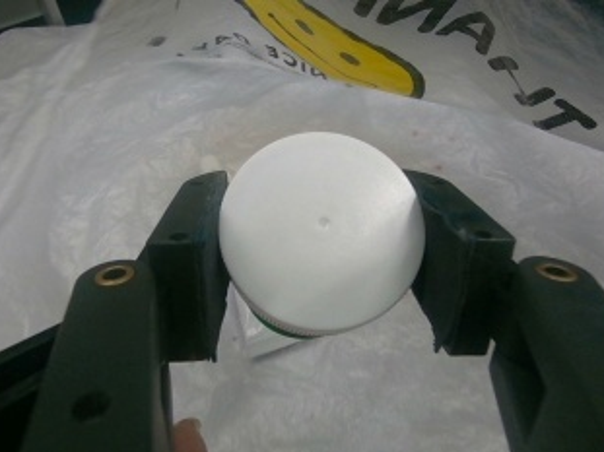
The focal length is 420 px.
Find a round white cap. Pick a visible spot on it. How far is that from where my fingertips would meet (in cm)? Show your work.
Where the fingertips would meet: pixel (310, 214), depth ≈ 10.8 cm
Round white cap: pixel (323, 237), depth ≈ 7.2 cm
Forward = object depth - fingertip depth = 7.2 - 10.8 = -3.6 cm
Right of the fingertips ≈ 0.1 cm
Down from the fingertips ≈ 0.5 cm
Distance = √(forward² + right² + down²) = √((-3.6)² + 0.1² + 0.5²) = 3.6 cm
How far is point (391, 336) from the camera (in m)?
0.204
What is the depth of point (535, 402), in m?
0.057
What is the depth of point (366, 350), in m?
0.199
